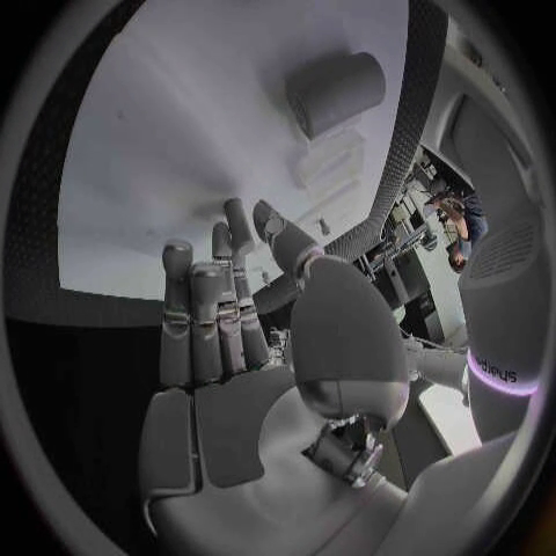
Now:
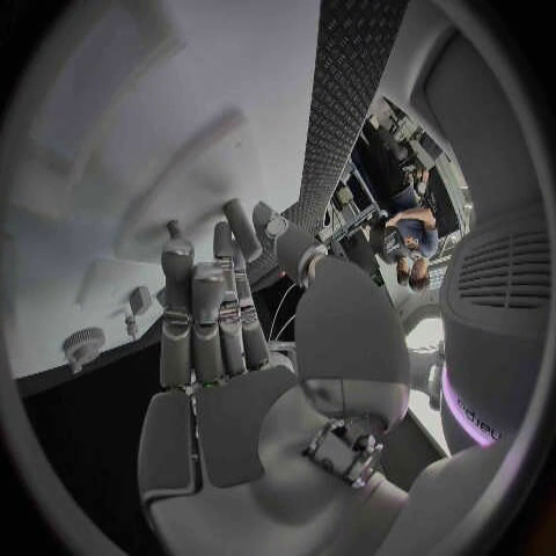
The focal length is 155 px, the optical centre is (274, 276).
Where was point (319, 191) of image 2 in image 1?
[379, 212]
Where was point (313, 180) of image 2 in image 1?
[377, 205]
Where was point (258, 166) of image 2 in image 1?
[356, 199]
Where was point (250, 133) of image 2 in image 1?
[358, 187]
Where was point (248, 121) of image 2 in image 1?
[359, 183]
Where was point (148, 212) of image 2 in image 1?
[316, 212]
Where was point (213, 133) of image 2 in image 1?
[348, 187]
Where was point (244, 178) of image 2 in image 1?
[349, 205]
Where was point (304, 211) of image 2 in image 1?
[368, 225]
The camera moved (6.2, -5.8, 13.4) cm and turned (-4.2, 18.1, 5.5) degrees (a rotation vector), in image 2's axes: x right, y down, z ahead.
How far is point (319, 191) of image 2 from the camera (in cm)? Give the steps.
Same point in image 1: (379, 212)
Lens distortion: too large to triangulate
Depth by eye ≈ 25.9 cm
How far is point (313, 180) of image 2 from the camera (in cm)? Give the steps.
Same point in image 1: (377, 205)
Lens distortion: too large to triangulate
Depth by eye ≈ 20.5 cm
